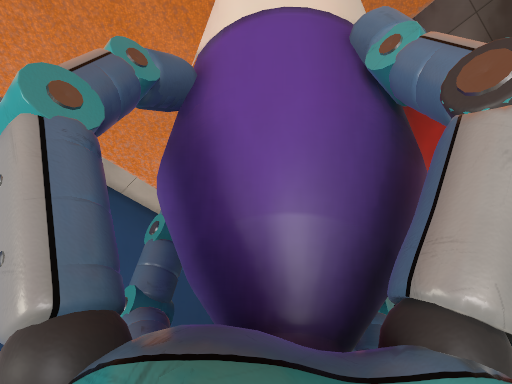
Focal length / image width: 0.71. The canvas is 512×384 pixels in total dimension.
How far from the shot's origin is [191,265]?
7.9 cm

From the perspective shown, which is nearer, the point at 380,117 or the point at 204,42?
the point at 380,117

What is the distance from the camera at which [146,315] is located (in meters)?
0.11

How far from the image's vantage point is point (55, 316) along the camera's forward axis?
4.5 centimetres

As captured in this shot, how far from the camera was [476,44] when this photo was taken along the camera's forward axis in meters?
0.07

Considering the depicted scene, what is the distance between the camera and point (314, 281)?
66mm

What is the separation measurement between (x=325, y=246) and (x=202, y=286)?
28 mm

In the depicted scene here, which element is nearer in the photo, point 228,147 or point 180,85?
point 228,147

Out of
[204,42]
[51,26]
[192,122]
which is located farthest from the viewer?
[51,26]

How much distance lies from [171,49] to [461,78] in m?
0.31

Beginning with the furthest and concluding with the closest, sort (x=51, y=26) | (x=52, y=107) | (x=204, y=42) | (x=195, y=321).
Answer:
(x=195, y=321)
(x=51, y=26)
(x=204, y=42)
(x=52, y=107)

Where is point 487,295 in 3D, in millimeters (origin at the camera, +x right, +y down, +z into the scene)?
(27, 12, 43)

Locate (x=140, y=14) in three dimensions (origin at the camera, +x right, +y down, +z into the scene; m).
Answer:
(-0.097, -0.149, 0.308)

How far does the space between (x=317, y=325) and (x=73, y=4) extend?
0.34 m

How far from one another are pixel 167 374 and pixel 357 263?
0.05 metres

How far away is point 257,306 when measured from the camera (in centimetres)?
6.7

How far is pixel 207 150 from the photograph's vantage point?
7.8cm

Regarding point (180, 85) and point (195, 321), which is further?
point (195, 321)

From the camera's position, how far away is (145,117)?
37.9 cm

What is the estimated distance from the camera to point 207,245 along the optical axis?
0.07 meters

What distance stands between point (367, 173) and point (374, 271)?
0.02 metres

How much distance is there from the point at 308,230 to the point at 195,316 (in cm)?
145.7

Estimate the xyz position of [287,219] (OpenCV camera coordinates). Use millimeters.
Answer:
(6, 5, 68)
